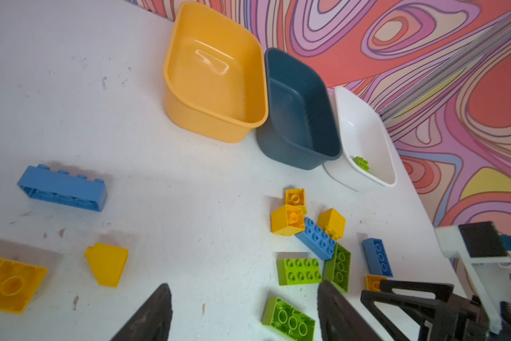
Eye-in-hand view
Check the length of the studs-up green brick at 282,316.
About 0.070 meters
Checking: how far is the green lego at 337,267 from the studs-up green brick at 282,316?
About 0.127 meters
Depth check: which is nearer the camera, the green lego at 337,267 or the blue brick at 44,185?
The blue brick
